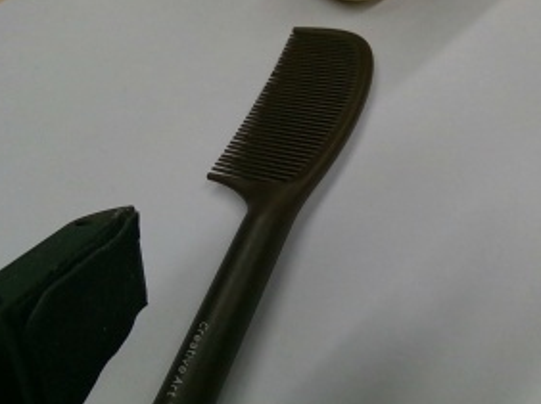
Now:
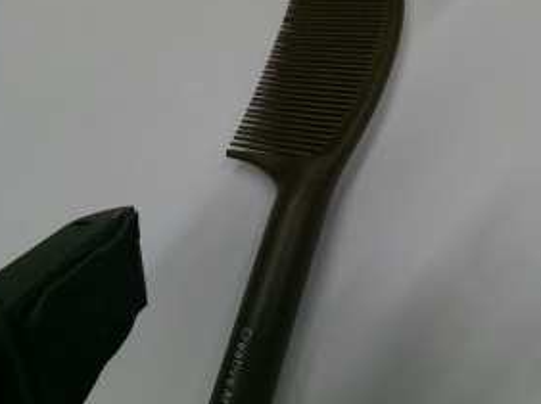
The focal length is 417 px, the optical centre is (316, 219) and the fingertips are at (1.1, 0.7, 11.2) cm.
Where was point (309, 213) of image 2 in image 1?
[273, 230]
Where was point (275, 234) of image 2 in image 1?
[240, 244]
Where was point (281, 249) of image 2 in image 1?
[244, 258]
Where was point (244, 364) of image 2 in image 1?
[198, 355]
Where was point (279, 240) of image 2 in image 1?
[243, 250]
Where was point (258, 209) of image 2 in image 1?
[228, 225]
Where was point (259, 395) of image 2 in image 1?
[208, 385]
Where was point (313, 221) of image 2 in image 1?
[276, 237]
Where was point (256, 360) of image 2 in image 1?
[210, 352]
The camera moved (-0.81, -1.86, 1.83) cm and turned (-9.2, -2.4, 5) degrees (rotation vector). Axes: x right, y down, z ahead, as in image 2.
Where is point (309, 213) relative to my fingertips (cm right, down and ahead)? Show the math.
Same point in image 1: (273, 230)
Lens distortion: small
Without the rotation = (273, 230) rotated by (9.2, 2.4, -5) degrees = (289, 166)
Parallax in y = 166 - 213 = -47 px
Pixels from centre = 166 - 219 = -53 px
Depth = (focal length × move down - pixels from centre × move ahead) / parallax = (417 × (-1.86) - (-53) × 1.83) / (-47) = (-775.62 - (-96.99)) / (-47) = -678.63 / (-47) = 14.4 cm
Right of the camera = (x - centre x) × depth / focal length = (309 - 316) × 14.4 / 417 = -0.2 cm
Down from the camera = (y - centre y) × depth / focal length = (213 - 219) × 14.4 / 417 = -0.2 cm
From the fingertips = (right, down, depth) - fingertips = (-0.2, -0.2, 14.4) - (1.1, 0.7, 11.2) = (-1.3, -0.9, 3.2) cm
If I closed now, would that point be between the fingertips? no
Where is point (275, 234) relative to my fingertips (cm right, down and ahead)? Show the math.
Same point in image 1: (240, 244)
Lens distortion: small
Without the rotation = (240, 244) rotated by (9.2, 2.4, -5) degrees = (257, 183)
Parallax in y = 183 - 234 = -51 px
Pixels from centre = 183 - 219 = -36 px
Depth = (focal length × move down - pixels from centre × move ahead) / parallax = (417 × (-1.86) - (-36) × 1.83) / (-51) = (-775.62 - (-65.88)) / (-51) = -709.74 / (-51) = 13.9 cm
Right of the camera = (x - centre x) × depth / focal length = (275 - 316) × 13.9 / 417 = -1.4 cm
Down from the camera = (y - centre y) × depth / focal length = (234 - 219) × 13.9 / 417 = 0.5 cm
From the fingertips = (right, down, depth) - fingertips = (-1.4, 0.5, 13.9) - (1.1, 0.7, 11.2) = (-2.5, -0.2, 2.7) cm
If I closed now, would that point be between the fingertips? no
